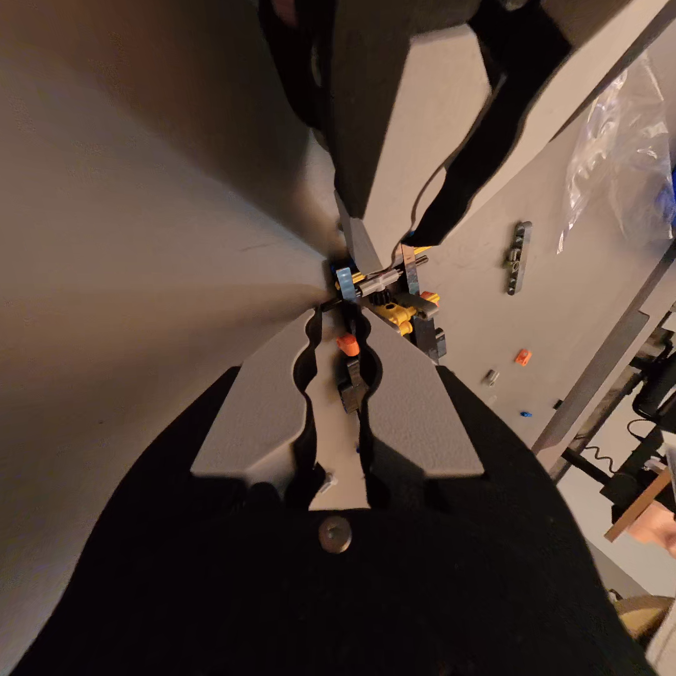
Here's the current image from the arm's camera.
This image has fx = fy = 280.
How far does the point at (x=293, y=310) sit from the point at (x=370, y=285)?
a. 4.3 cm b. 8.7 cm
a
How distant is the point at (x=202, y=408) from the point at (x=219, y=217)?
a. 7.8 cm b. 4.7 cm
a
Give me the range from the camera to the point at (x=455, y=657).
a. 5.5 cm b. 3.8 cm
b
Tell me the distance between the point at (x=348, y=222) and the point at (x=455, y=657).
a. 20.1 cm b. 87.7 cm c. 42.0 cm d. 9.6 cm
d
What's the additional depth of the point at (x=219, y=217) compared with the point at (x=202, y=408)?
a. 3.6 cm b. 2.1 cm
a
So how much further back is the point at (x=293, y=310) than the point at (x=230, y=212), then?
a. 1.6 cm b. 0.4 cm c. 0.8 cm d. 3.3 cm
d
